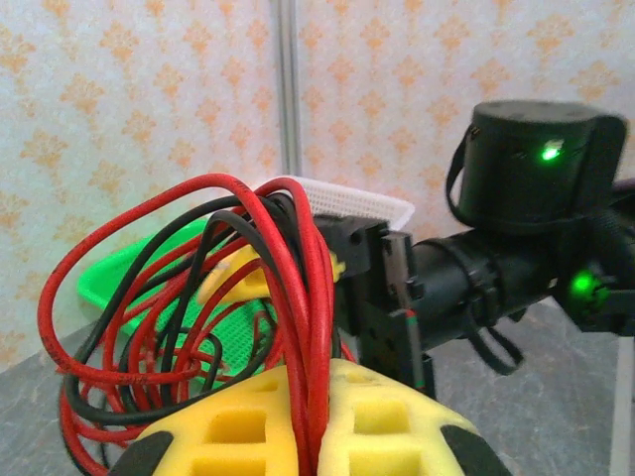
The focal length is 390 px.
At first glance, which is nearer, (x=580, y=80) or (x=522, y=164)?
(x=522, y=164)

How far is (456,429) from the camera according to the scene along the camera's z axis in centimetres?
6.2

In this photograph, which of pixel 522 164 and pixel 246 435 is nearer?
pixel 246 435

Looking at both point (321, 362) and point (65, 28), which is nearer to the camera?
point (321, 362)

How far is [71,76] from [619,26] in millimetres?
737

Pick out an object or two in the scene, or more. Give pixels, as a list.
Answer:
- cables (190, 298)

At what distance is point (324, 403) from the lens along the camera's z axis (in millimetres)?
65

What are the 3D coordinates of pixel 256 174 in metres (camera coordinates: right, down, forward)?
(-0.125, -0.145, 0.872)

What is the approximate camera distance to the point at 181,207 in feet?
2.41

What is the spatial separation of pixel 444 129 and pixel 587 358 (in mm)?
428

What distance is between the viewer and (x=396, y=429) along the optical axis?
70 millimetres

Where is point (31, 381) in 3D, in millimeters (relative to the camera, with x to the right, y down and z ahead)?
(-391, 198, 536)

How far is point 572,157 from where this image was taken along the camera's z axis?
0.582 ft

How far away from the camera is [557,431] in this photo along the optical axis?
0.45 meters

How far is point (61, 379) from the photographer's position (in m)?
0.54

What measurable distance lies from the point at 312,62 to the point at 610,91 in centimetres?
51.9

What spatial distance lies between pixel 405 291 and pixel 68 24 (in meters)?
0.58

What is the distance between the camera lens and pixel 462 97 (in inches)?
26.09
